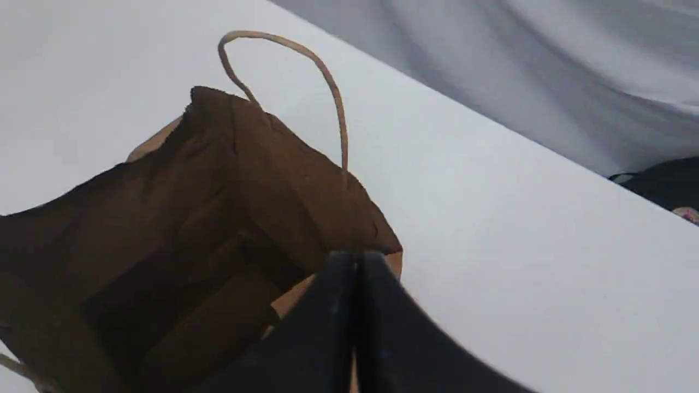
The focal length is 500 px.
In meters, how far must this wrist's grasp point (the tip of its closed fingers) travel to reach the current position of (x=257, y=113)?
0.235

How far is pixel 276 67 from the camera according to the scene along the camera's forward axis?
72.8 cm

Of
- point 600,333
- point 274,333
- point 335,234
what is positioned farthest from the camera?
point 600,333

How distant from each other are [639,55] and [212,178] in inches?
37.90

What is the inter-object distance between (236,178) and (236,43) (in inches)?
15.91

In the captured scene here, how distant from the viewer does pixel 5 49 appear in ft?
2.524

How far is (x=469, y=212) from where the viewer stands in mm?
579

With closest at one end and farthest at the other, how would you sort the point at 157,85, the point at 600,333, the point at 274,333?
the point at 274,333, the point at 600,333, the point at 157,85

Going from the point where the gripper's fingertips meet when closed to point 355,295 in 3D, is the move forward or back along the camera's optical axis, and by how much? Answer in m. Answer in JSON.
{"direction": "back", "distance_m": 0.023}

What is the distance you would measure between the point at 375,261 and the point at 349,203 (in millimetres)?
201

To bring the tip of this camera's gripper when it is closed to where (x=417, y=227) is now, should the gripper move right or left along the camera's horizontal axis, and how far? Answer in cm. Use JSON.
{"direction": "right", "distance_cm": 7.2}

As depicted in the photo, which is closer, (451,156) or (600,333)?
(600,333)

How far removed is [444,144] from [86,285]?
1.399 ft

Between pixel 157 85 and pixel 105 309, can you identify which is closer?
pixel 105 309

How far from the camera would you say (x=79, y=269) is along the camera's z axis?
37.9 cm

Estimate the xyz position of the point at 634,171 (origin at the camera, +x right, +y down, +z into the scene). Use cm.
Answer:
(70.8, 0.9, 126.8)

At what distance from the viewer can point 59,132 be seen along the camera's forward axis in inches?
26.31

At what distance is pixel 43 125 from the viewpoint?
0.676 meters

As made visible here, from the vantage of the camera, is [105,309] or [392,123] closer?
[105,309]

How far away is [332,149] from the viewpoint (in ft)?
2.095

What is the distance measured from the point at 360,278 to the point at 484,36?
119.8 cm

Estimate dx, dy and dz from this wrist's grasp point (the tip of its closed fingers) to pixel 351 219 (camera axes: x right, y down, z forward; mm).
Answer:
(-2, 3, 196)

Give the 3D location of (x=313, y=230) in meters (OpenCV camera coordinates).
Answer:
(-0.032, 0.048, 0.380)

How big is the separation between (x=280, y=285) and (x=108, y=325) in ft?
0.513

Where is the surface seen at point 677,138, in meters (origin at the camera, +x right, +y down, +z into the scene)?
(0.738, -0.068, 1.146)

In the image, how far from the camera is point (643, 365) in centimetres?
47.6

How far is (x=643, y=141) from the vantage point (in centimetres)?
119.5
